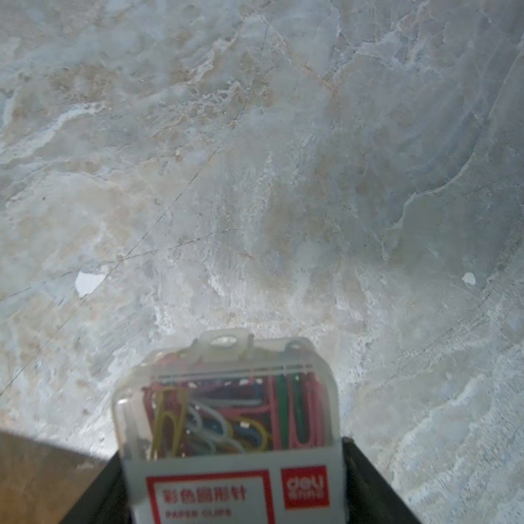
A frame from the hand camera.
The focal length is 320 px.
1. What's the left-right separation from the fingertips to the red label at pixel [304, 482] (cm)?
1.7 to the right
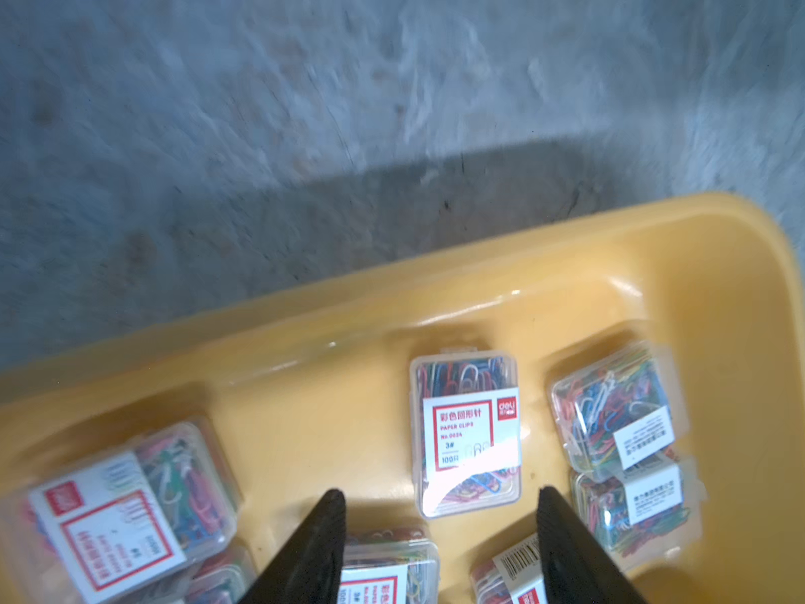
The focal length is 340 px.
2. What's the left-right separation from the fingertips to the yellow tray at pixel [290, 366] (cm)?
7.0 to the left
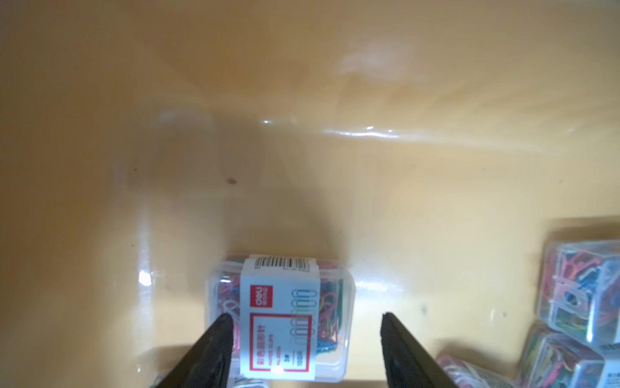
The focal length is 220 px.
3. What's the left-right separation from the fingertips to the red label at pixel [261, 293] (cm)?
2.0 to the left
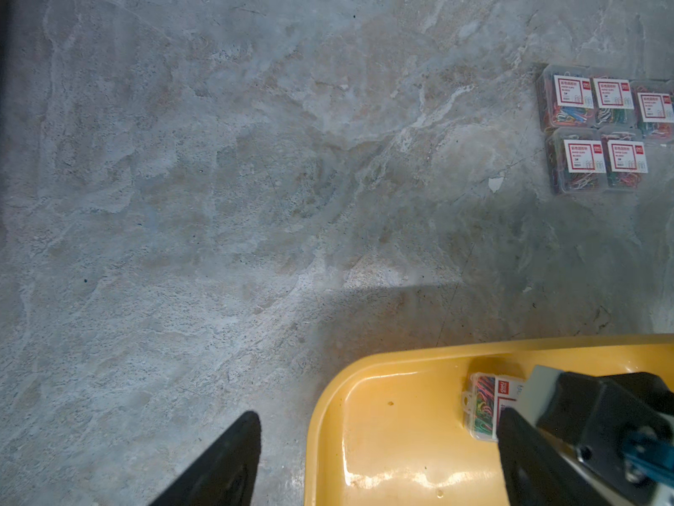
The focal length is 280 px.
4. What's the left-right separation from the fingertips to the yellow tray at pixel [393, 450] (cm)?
1.3 to the right
